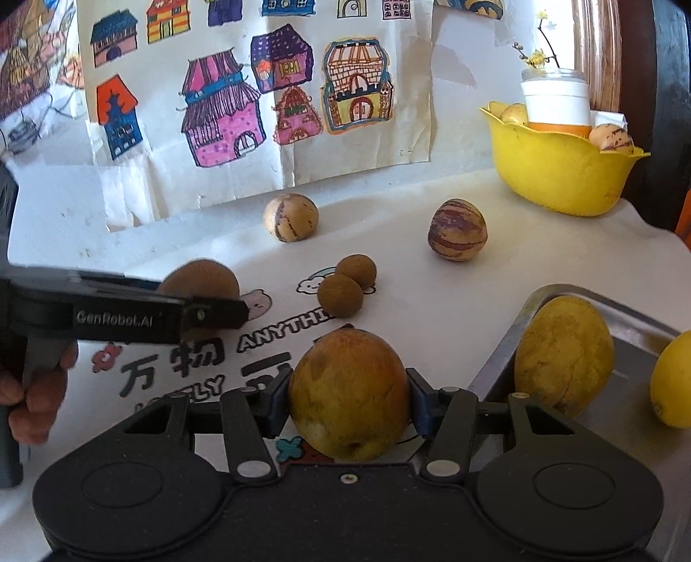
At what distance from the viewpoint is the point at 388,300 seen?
8.62 inches

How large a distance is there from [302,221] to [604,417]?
0.269 meters

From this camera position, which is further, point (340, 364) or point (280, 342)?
point (280, 342)

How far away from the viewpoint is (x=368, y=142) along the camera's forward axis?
31.8cm

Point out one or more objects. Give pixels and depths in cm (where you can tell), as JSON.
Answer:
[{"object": "dull yellow rough-skinned fruit", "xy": [564, 355], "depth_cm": 11.3}, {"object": "bright yellow lemon", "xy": [674, 381]}, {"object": "white cloth-covered table", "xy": [432, 277], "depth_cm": 23.4}, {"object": "grey metal tray", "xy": [510, 346], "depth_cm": 16.3}, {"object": "yellow scalloped plastic bowl", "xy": [557, 173], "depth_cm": 25.3}, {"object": "large orange-yellow mango-like fruit", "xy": [349, 389], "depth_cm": 10.0}]

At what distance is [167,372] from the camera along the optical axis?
18.3cm

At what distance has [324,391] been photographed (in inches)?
3.98

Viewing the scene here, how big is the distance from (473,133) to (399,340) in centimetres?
32.6

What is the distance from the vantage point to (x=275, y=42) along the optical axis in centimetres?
21.9

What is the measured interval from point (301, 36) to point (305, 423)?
314 millimetres

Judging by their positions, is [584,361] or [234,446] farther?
[584,361]

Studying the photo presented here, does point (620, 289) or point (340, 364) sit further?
point (620, 289)

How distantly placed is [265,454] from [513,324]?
167 mm

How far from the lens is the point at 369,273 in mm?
216

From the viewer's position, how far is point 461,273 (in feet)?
0.769

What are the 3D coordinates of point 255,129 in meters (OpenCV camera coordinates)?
(-0.087, -0.158, 0.264)

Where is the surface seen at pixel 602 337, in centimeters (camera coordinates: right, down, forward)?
(11.5, 1.8, 11.2)

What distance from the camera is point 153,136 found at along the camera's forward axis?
229 millimetres
